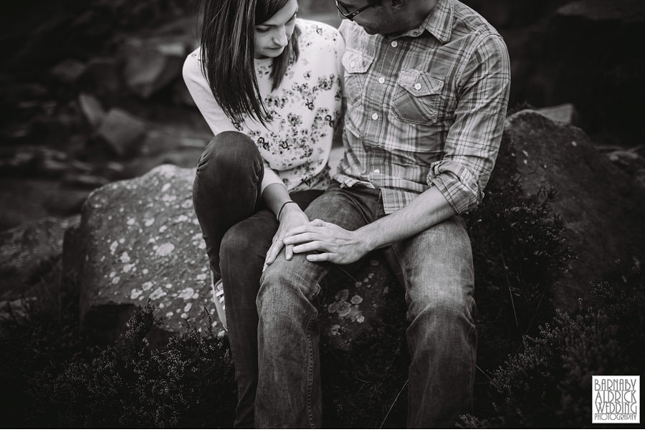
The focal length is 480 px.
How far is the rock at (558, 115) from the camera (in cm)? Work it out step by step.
Edge pixels: (534, 110), (574, 106)
Actual span ≈ 31.2 cm
Apparent span = √((574 - 534)² + (110 - 106)²) = 40 px
Depth = focal length · actual span / apparent span = 480 · 31.2 / 40 = 374.4 cm
